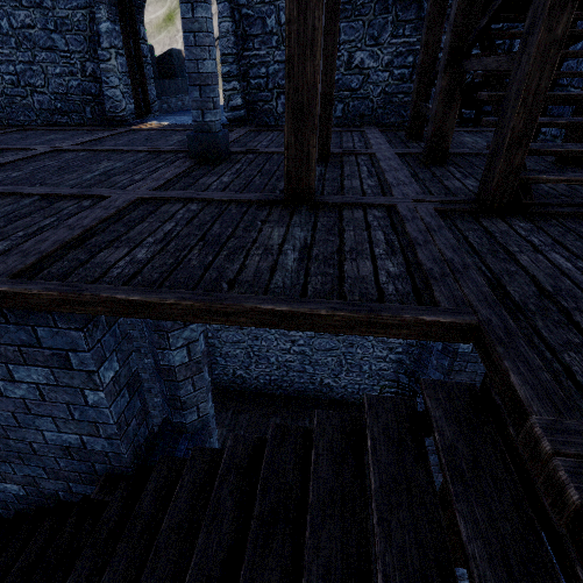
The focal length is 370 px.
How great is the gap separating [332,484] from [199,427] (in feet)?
6.47

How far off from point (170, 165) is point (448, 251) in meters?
4.23

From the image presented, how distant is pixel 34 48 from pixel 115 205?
9.83 m

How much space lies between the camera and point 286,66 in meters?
3.28

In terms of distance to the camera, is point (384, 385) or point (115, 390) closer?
point (115, 390)

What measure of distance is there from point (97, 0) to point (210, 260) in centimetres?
1042

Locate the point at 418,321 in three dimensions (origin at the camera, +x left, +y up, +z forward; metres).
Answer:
(-0.67, -0.17, 2.02)

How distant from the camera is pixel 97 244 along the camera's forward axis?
9.57 ft

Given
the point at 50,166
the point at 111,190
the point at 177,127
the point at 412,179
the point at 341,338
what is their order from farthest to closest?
the point at 341,338 > the point at 177,127 > the point at 50,166 > the point at 412,179 > the point at 111,190

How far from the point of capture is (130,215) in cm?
356

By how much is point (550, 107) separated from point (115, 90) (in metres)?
9.99

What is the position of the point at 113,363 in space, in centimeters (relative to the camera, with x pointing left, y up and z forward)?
(140, -57, 282)

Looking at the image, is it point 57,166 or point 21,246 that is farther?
point 57,166

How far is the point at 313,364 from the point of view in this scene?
559 inches

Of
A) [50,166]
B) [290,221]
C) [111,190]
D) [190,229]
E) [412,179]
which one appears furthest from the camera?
[50,166]

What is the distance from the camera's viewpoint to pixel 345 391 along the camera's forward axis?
14.7 meters

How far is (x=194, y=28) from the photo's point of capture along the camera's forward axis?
5.22m

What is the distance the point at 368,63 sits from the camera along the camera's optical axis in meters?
9.55

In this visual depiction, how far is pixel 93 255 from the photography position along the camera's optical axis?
2.76m

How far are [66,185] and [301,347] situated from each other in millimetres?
10391

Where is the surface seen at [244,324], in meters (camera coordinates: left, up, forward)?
(0.27, -0.20, 2.15)

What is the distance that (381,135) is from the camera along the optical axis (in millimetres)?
8147

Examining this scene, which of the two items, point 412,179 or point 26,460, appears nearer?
point 26,460
